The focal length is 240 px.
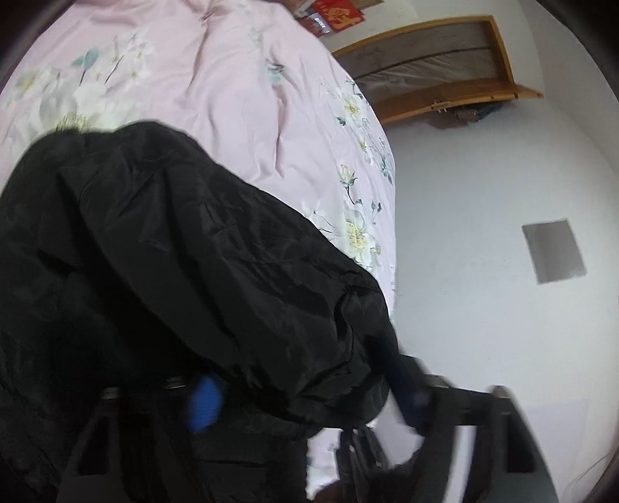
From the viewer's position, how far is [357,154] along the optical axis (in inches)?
24.42

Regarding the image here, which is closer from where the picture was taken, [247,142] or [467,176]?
[247,142]

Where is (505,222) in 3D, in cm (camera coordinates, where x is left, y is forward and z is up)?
(-118.3, 103.5, 28.7)

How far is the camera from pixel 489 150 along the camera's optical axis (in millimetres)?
1272

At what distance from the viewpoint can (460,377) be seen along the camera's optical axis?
88.8cm

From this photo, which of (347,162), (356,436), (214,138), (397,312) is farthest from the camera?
(397,312)

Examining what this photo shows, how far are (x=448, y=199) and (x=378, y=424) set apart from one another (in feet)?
4.729

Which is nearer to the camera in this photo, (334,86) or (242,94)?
(242,94)

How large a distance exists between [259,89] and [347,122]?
0.409m

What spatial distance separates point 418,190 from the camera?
154.2 cm

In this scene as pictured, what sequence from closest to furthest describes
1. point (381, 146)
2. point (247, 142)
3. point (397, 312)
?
1. point (247, 142)
2. point (381, 146)
3. point (397, 312)

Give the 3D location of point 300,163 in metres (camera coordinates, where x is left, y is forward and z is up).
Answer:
(0.012, 0.405, 0.196)

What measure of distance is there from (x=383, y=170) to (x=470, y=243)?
819 mm

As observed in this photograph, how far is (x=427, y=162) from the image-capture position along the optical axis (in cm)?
160.3

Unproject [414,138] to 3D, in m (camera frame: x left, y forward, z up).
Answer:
(-1.003, 1.815, 1.230)

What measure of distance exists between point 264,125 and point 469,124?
2204 mm

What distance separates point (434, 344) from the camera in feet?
3.446

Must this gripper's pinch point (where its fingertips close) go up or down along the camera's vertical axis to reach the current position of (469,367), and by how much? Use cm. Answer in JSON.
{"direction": "down", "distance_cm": 43.0}

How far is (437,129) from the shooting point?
1.696 metres

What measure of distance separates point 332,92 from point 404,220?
1.099m

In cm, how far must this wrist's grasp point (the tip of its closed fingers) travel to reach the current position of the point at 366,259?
42.3

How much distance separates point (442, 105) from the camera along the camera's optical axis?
129.4cm

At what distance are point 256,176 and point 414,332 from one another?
3.744ft

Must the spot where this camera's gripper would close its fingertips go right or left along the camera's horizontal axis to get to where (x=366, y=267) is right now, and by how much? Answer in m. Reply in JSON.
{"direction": "right", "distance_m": 0.132}

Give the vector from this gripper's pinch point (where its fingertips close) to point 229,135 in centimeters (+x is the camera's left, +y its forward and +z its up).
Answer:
(11.1, 15.8, 22.7)

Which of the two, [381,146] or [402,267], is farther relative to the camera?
[402,267]

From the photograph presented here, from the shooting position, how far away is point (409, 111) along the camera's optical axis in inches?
58.37
